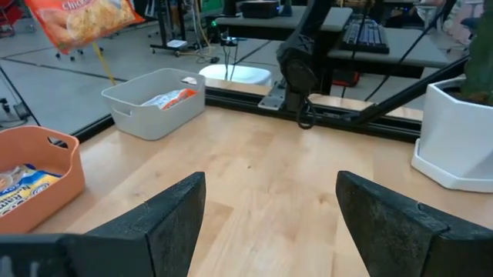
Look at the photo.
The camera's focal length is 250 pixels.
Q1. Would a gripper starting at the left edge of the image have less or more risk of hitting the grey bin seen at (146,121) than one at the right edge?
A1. more

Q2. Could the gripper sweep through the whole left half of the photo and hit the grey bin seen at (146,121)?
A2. yes

